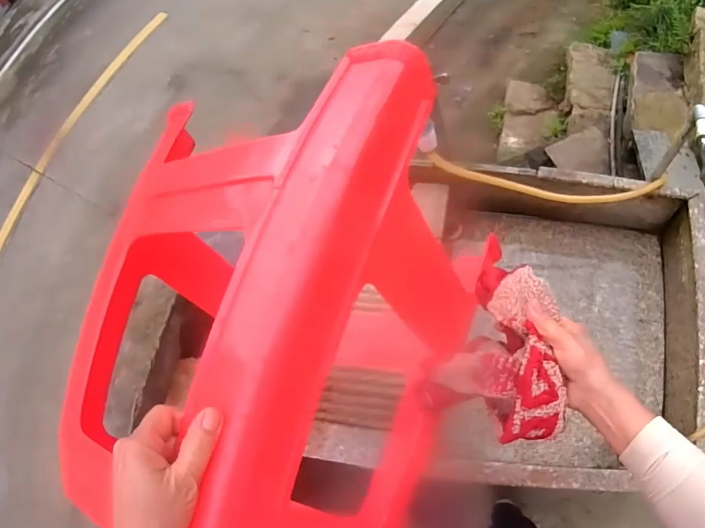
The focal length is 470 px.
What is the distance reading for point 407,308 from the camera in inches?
16.30

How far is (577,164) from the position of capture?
5.943 feet

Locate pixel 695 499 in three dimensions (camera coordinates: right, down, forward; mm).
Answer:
(283, 198, 275)

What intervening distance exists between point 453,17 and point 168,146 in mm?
2641

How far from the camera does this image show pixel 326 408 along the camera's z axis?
0.77 metres

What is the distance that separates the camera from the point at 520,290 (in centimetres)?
44.4

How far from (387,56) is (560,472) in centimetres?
63.9

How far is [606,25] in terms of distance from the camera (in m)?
2.03

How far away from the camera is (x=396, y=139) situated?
38.2 centimetres

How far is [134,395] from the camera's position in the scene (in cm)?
79.0

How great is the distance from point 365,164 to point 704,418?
71.0 centimetres

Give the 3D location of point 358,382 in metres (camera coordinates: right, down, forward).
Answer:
(0.008, 0.207, 0.802)

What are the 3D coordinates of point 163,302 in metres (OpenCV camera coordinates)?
(-0.364, 0.065, 0.836)

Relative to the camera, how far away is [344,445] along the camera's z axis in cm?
72.3

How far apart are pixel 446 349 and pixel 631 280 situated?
0.67 m

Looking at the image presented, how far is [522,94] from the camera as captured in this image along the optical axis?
2.20 m

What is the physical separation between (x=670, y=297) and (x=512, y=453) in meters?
0.49
